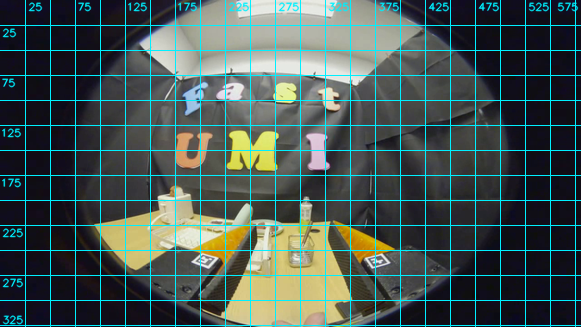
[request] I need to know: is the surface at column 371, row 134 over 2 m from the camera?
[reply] Nope.
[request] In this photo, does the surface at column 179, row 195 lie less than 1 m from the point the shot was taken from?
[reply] Yep.
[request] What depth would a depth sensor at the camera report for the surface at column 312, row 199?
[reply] Somewhere near 1.006 m.
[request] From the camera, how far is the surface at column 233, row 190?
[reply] The camera is 0.913 m from the surface at column 233, row 190.
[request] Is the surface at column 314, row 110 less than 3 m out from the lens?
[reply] Yep.
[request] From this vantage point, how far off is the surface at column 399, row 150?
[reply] Approximately 0.732 m.
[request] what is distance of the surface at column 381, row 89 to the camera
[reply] Estimated at 0.819 m.
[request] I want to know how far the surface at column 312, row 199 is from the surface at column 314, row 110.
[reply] It's about 0.792 m.
